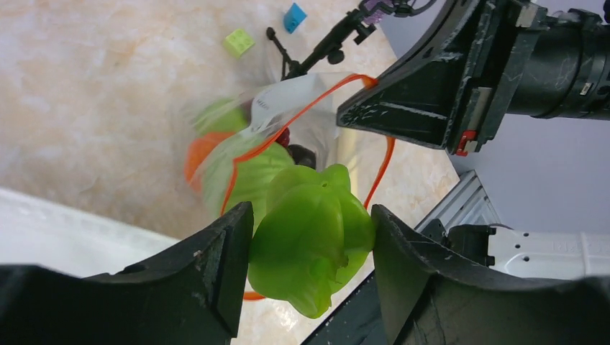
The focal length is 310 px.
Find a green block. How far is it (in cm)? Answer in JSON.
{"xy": [238, 42], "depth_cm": 46.8}
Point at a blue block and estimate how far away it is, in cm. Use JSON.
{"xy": [295, 16], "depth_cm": 53.0}
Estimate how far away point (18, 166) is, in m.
0.31
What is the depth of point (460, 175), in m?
0.78
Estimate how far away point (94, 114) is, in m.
0.36
